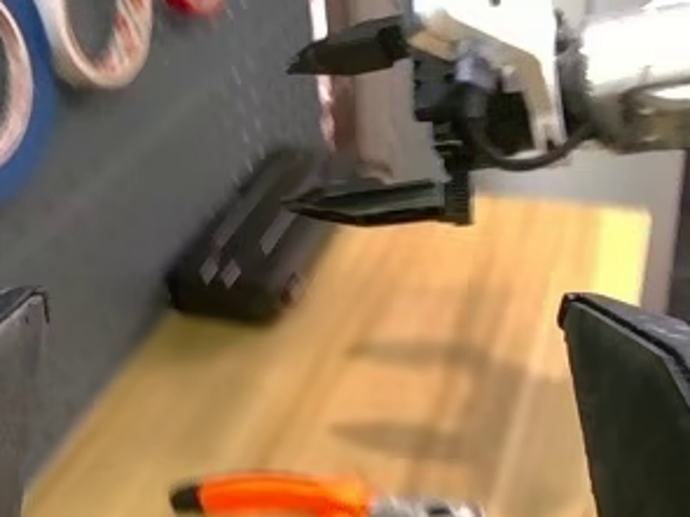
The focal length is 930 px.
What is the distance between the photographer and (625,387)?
0.110 m

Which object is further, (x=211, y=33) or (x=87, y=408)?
(x=211, y=33)

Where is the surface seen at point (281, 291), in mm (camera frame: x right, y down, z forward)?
(-42, 21, 596)

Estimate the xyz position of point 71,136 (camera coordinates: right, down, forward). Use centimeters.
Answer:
(-15.1, -6.7, 49.3)

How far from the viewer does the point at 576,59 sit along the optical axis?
0.403 metres

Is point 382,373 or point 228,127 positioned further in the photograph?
point 228,127

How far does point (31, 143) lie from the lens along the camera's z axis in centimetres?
44.2

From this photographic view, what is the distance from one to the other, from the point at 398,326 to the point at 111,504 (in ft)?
0.702

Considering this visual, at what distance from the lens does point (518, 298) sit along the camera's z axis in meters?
0.612

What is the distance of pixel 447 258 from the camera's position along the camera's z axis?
658 millimetres

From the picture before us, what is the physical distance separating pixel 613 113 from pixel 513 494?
191 millimetres

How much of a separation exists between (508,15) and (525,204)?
0.357 metres

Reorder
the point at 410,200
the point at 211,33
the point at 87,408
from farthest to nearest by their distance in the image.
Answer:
the point at 211,33
the point at 87,408
the point at 410,200

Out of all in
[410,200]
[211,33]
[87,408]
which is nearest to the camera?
[410,200]

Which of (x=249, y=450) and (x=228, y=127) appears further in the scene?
(x=228, y=127)

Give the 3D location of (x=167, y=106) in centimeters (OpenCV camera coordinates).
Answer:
(-11.6, -9.9, 59.1)

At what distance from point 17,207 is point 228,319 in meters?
0.185

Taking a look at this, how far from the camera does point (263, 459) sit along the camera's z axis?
0.496 m

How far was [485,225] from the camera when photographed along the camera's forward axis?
0.693 metres

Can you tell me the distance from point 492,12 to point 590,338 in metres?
0.269

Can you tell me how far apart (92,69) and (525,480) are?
1.003 feet

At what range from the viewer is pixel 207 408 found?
534mm

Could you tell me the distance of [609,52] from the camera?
15.70 inches
